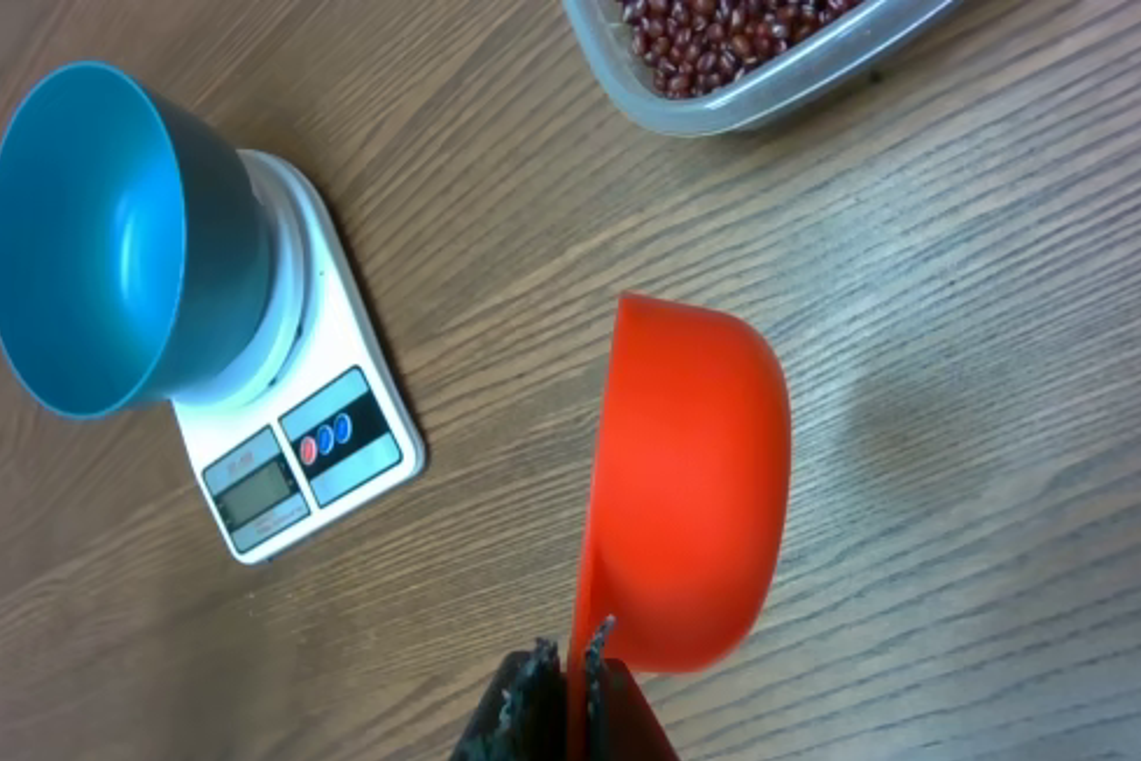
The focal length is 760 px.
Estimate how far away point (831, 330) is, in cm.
30.0
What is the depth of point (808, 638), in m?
0.31
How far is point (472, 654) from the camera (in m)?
0.39
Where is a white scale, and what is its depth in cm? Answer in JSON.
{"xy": [297, 428], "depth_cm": 40.7}
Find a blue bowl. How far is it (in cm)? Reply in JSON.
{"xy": [127, 234], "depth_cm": 43.0}
